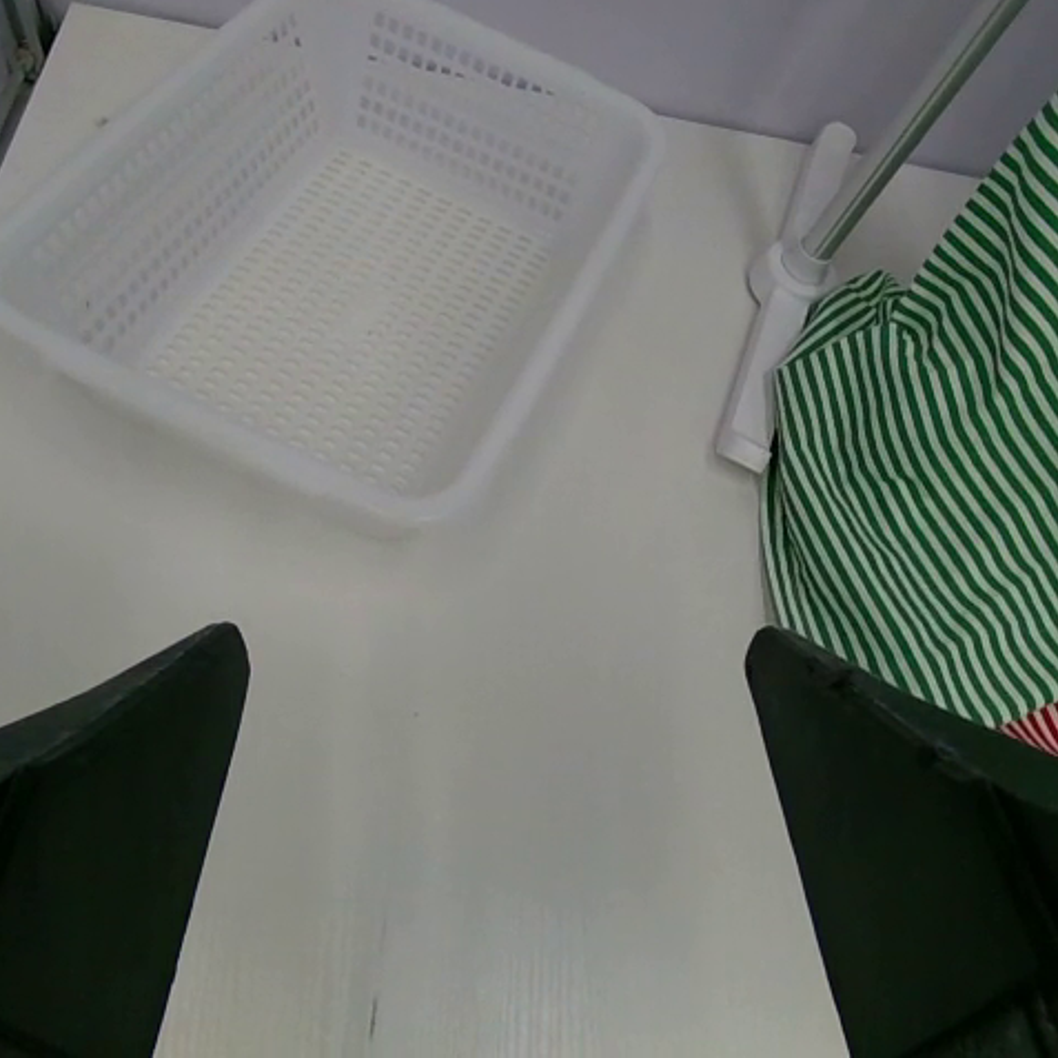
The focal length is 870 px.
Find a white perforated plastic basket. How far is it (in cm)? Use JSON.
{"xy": [331, 253], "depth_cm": 56.8}
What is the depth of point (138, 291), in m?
0.492
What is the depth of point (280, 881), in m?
0.395
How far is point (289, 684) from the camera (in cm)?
43.7
